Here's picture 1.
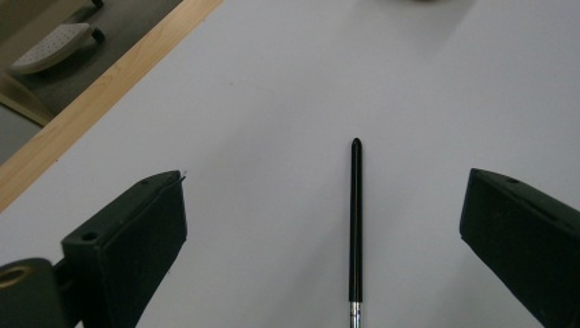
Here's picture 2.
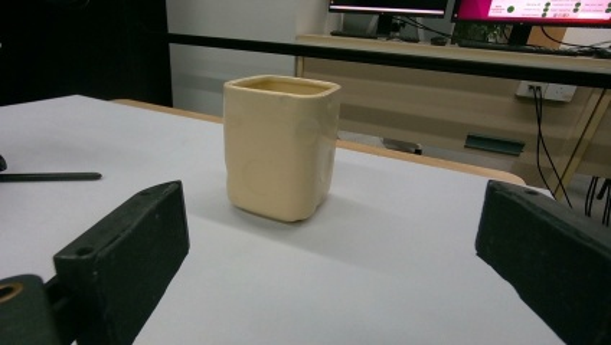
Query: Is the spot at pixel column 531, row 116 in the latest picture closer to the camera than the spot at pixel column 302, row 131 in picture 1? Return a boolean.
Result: false
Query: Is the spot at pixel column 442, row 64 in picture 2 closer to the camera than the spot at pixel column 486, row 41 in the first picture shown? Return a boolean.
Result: false
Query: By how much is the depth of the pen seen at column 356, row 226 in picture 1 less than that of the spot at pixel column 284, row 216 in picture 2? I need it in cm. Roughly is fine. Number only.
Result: 8
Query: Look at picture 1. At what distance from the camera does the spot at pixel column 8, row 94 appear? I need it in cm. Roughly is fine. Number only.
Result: 105
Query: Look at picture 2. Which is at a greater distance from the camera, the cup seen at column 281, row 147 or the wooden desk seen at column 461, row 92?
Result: wooden desk
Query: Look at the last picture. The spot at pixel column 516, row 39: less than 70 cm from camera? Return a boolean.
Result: false
